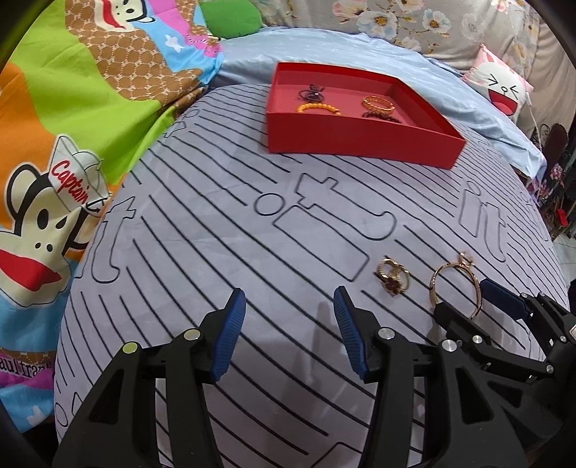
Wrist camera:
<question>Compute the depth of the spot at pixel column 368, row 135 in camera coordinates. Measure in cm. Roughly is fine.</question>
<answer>~20 cm</answer>
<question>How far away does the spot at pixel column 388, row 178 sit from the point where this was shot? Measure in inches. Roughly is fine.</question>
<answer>~8 in</answer>
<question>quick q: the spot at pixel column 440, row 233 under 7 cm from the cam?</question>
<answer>no</answer>
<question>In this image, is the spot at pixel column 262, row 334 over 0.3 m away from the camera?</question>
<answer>no</answer>
